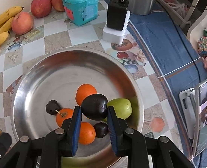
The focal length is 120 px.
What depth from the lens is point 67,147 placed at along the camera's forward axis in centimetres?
6.3

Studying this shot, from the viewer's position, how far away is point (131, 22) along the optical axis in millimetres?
299

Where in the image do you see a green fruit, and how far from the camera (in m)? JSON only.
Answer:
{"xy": [120, 107], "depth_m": 0.175}

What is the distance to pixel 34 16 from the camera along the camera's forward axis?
0.983 ft

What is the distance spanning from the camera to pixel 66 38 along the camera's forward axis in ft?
0.868

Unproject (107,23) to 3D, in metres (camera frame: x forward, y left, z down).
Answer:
(0.231, -0.011, -0.132)

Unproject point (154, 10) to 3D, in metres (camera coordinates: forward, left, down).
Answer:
(0.342, -0.201, -0.273)

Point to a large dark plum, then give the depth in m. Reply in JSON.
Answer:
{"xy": [94, 106], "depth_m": 0.112}

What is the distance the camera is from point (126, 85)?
0.204m

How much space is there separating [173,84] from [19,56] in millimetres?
389

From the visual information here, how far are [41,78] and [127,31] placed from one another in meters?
0.242

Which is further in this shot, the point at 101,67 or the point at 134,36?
the point at 134,36

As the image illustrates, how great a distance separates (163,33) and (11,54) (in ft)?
1.478

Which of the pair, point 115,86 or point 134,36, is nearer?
point 115,86

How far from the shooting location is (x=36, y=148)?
58mm

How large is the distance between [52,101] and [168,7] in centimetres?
55.0

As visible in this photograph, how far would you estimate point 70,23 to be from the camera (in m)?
0.286

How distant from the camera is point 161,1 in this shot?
37.9 cm

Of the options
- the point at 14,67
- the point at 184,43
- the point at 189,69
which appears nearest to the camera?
the point at 14,67
